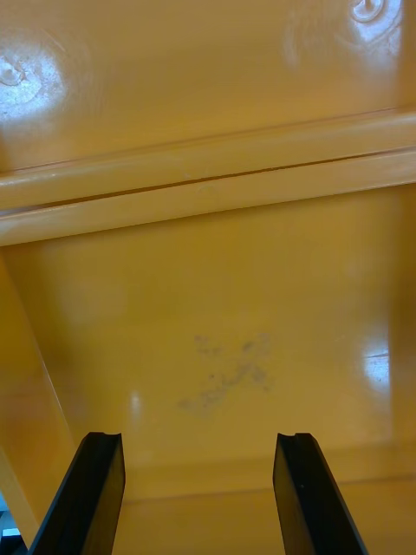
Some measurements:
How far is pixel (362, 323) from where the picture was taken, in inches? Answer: ~10.0 inches
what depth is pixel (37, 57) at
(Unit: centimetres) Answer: ~19.7 centimetres
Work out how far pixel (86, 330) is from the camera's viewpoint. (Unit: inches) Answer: ~10.2 inches
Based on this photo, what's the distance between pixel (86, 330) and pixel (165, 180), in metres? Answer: ~0.149 metres
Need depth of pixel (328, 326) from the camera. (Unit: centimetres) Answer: ~25.5 centimetres
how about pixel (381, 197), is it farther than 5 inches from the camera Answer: yes
